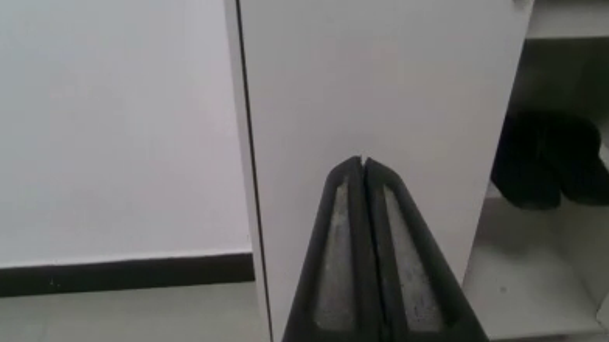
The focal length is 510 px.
estimated depth of pixel column 80, row 154 (metres) ... 0.731
pixel column 59, row 80 depth value (metres) ... 0.666
pixel column 177, row 246/pixel column 163, row 108 closer to camera ... pixel column 163, row 108
pixel column 561, row 72 camera distance (metres) ... 0.710
distance from camera to pixel column 219, row 13 (metres) ... 0.627
3D distance between pixel column 177, row 246 and pixel column 59, row 80 (metres) ... 0.315
depth to pixel column 561, row 103 (metres) ... 0.731
